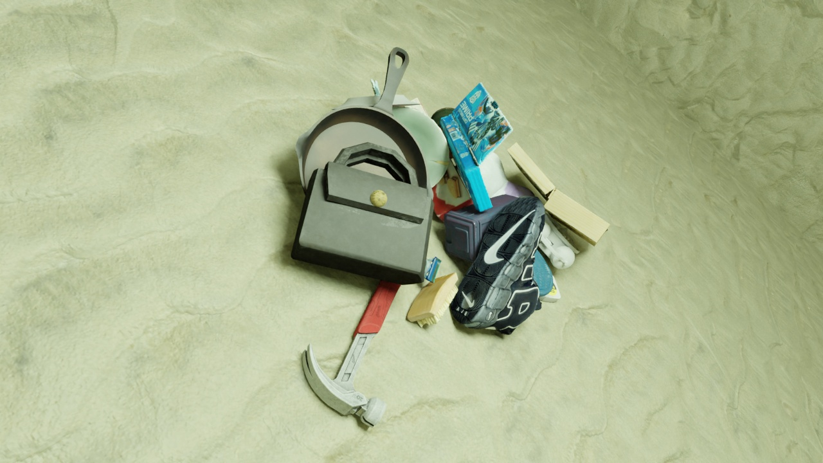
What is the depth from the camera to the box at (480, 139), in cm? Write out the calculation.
Edges: (447, 115), (491, 207)
Physical size parallel to the image plane ~ 18.9 cm
Apparent size = sqrt((491 - 447)**2 + (207 - 115)**2) = 102 px
Focal length ~ 590 px
Distance from the camera = focal length * physical size / apparent size = 590 * 18.9 / 102 = 109.3 cm
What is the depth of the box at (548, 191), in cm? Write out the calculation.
Edges: (507, 151), (602, 235)
Physical size parallel to the image plane ~ 27.1 cm
Apparent size = sqrt((602 - 507)**2 + (235 - 151)**2) = 127 px
Distance from the camera = focal length * physical size / apparent size = 590 * 27.1 / 127 = 125.9 cm
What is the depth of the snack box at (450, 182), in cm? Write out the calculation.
Edges: (433, 113), (453, 210)
Physical size parallel to the image plane ~ 19.8 cm
Apparent size = sqrt((453 - 433)**2 + (210 - 113)**2) = 99 px
Distance from the camera = focal length * physical size / apparent size = 590 * 19.8 / 99 = 118.0 cm
